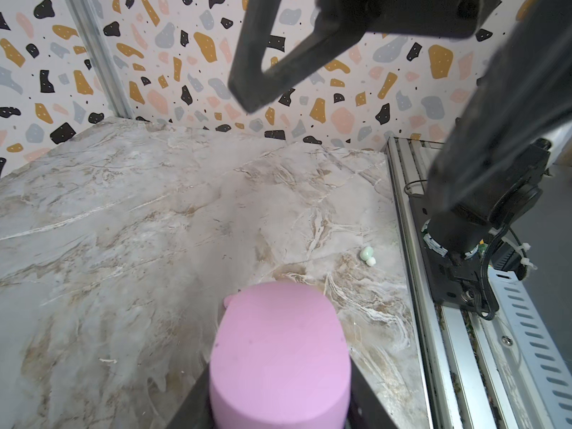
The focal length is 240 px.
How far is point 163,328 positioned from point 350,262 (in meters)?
0.242

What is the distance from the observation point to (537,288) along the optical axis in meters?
0.311

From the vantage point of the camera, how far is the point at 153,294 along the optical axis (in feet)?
0.924

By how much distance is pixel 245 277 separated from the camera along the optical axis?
1.003 feet

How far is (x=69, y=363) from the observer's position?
225 millimetres

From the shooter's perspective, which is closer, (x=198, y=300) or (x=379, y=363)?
(x=379, y=363)

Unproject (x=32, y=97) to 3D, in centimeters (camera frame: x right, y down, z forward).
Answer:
(-52.1, -22.4, 48.7)

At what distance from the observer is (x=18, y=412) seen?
0.195 metres

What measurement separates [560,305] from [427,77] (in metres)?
0.433

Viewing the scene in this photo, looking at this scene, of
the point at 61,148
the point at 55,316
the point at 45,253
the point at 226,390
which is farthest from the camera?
the point at 61,148

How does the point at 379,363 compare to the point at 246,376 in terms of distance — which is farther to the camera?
the point at 379,363

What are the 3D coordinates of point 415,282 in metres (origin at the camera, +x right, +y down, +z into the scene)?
(0.169, 0.084, 0.315)

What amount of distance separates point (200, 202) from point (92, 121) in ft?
1.515

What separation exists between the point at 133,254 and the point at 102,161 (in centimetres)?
27.4

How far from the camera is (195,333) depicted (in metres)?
0.253

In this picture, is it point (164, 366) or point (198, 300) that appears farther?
point (198, 300)

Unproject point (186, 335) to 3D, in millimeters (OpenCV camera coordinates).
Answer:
(-108, 123, 250)

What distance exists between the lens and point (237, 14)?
51.8cm

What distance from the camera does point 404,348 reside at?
25.3 cm

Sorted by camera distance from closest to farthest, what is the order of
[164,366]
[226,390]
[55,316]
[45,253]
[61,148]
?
[226,390]
[164,366]
[55,316]
[45,253]
[61,148]

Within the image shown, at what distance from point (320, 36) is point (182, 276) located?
0.283 meters

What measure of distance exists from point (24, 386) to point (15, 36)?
0.585 m

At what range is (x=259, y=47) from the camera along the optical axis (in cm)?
9.2
